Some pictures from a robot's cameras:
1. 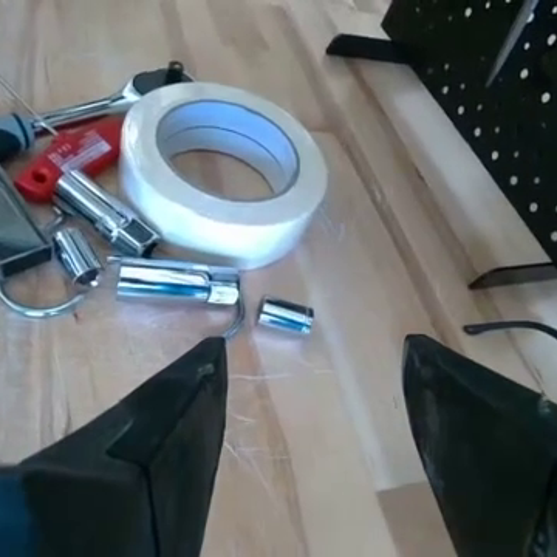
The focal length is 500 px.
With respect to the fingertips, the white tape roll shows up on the left side of the frame.
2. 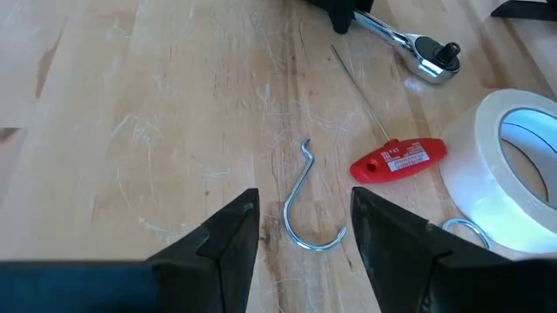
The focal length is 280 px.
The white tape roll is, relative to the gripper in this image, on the right.
